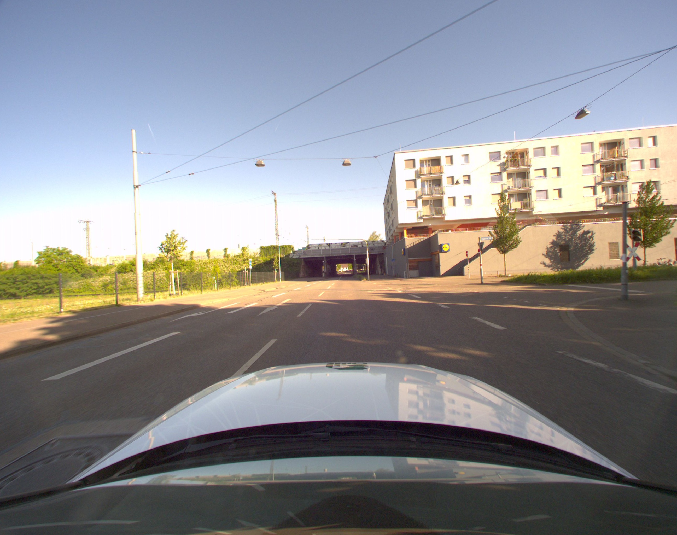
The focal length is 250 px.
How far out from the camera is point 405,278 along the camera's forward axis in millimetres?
34053

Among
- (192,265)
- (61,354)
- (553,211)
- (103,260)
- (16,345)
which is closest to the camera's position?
(61,354)

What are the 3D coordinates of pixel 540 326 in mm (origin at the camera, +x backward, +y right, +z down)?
(-6319, 4912, 1488)

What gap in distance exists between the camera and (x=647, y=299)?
30.1 ft

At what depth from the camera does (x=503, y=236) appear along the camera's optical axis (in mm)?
27192

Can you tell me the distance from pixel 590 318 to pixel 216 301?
54.3 ft

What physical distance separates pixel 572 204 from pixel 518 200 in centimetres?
620

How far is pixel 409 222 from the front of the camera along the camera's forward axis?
34959mm

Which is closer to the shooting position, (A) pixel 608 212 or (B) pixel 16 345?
(B) pixel 16 345

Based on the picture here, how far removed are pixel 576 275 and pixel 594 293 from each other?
4.98 m

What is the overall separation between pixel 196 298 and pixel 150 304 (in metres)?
3.13

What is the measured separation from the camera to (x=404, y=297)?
12.6 metres

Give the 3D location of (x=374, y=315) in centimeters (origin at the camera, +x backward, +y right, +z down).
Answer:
(-820, 101, 160)

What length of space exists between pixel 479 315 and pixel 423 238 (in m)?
29.8

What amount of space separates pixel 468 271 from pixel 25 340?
3321cm

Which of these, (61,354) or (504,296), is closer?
(61,354)

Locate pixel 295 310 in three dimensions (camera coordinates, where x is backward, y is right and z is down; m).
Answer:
(-10.03, -1.90, 1.73)

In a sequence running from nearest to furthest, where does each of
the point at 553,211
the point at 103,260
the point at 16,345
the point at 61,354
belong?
1. the point at 61,354
2. the point at 16,345
3. the point at 553,211
4. the point at 103,260

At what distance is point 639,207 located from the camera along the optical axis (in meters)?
26.4

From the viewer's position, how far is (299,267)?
209 ft

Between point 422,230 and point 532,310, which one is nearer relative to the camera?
point 532,310

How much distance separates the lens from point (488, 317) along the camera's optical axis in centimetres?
739

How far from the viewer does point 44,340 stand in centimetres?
691
